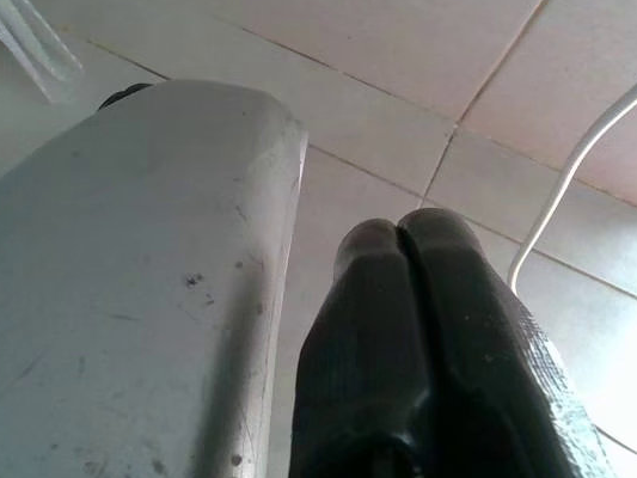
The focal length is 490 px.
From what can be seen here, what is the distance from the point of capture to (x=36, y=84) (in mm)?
428

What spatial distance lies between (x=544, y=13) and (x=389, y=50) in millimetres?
153

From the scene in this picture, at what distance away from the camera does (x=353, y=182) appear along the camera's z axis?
0.447 metres

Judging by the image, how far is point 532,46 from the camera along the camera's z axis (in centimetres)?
37.5

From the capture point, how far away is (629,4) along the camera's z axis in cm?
30.5

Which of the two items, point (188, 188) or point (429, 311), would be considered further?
point (188, 188)

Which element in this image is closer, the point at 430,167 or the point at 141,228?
the point at 141,228

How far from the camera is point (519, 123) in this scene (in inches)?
18.19

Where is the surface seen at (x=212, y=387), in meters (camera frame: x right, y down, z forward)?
(-0.016, 0.022, 0.071)

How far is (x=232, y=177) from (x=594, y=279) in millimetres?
453

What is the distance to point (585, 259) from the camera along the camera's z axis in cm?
46.4

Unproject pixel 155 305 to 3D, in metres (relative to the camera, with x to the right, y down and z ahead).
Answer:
(-0.026, 0.010, 0.076)

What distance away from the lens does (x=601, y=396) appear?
43.6 centimetres

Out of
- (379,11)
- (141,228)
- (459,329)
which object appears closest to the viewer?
(459,329)

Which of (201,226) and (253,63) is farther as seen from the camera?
(253,63)

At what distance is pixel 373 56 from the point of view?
18.14 inches

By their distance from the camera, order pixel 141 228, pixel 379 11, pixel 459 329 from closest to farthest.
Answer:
pixel 459 329 < pixel 141 228 < pixel 379 11

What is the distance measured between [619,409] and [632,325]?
3.06 inches

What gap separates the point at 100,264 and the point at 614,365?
488 millimetres

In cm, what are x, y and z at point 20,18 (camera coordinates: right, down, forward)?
(-23.6, -17.5, 37.8)

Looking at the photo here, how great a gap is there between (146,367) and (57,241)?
2.9 centimetres

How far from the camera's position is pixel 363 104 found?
1.496 feet

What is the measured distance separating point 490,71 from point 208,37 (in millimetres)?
270
